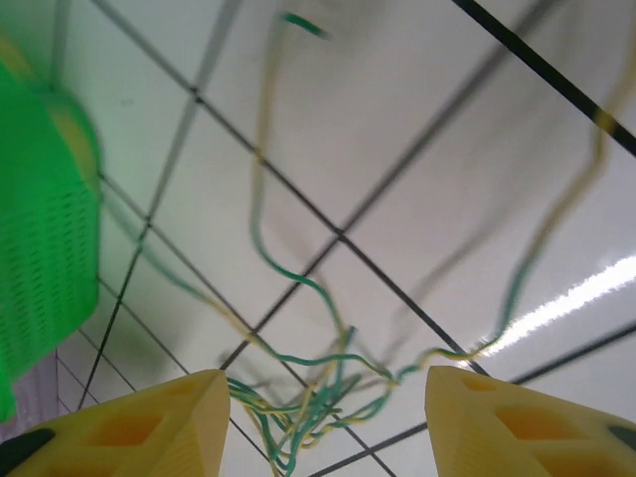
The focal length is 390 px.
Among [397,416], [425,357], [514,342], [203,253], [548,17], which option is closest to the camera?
[548,17]

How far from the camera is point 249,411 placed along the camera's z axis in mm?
278

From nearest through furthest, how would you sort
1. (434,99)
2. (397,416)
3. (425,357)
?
(434,99)
(425,357)
(397,416)

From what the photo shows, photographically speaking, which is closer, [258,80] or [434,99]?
[434,99]

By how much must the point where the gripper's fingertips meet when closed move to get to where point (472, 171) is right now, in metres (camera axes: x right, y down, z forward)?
(0.055, -0.061, 0.051)

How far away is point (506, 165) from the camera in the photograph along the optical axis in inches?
5.42

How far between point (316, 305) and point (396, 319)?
4.4 cm

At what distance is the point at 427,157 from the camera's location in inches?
5.90

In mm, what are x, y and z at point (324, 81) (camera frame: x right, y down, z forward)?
(3, -65, 159)

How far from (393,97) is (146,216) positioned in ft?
0.587

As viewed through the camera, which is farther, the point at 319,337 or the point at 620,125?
the point at 319,337

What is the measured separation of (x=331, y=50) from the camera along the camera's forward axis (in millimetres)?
152

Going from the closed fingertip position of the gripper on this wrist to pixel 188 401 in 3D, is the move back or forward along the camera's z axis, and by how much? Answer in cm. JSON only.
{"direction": "back", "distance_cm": 2.0}

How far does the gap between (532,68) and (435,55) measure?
31 mm

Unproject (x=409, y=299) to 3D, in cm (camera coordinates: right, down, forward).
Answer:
(4.2, 2.6, 17.9)

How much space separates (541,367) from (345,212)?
0.105m

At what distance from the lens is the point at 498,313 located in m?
0.161

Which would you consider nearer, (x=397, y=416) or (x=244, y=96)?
(x=244, y=96)

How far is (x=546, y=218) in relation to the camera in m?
0.138

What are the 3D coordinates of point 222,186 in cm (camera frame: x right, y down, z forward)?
(-5.1, -3.0, 21.0)

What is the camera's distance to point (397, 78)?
144 millimetres

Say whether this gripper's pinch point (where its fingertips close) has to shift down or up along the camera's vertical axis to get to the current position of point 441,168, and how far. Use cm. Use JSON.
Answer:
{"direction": "up", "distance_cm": 6.3}

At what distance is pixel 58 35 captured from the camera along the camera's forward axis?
8.92 inches

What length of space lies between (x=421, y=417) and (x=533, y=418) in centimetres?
14.8

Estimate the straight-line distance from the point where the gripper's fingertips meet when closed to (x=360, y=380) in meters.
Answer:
0.132

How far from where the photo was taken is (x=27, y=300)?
0.784ft

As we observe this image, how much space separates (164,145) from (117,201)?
71 mm
